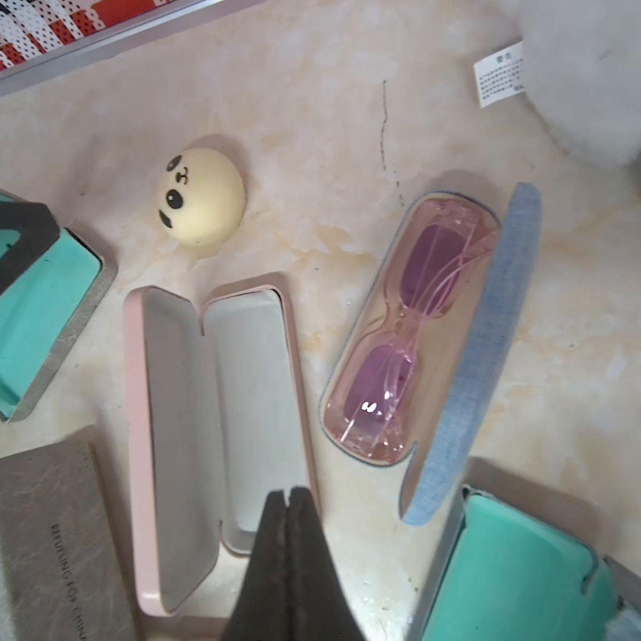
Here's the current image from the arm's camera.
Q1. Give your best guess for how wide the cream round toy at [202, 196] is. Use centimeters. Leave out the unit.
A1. 6.5

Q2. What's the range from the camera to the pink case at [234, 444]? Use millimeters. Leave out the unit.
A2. 265

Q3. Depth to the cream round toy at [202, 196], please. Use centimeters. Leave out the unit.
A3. 26.1

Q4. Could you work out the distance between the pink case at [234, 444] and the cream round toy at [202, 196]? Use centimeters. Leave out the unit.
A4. 17.0

